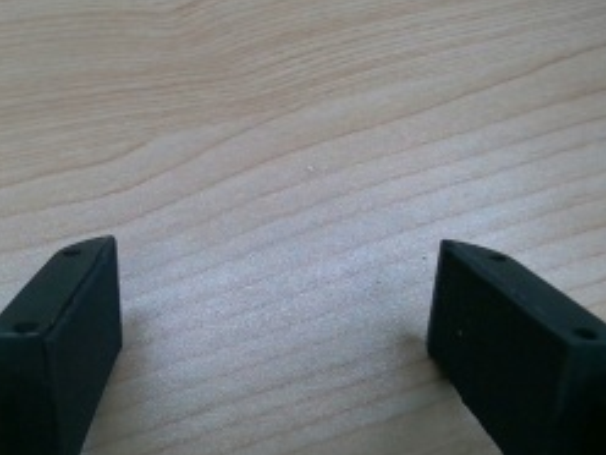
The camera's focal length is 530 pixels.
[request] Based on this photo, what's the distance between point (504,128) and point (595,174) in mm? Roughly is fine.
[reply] 24
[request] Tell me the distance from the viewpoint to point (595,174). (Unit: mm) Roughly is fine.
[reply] 145
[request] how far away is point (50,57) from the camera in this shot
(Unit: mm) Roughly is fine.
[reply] 142
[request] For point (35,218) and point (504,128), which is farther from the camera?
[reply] point (504,128)
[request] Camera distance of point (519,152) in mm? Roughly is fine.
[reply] 145
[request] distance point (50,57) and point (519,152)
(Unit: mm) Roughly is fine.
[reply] 129
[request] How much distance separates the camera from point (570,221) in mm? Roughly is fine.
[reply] 136
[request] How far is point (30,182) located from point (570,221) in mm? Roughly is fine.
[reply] 130
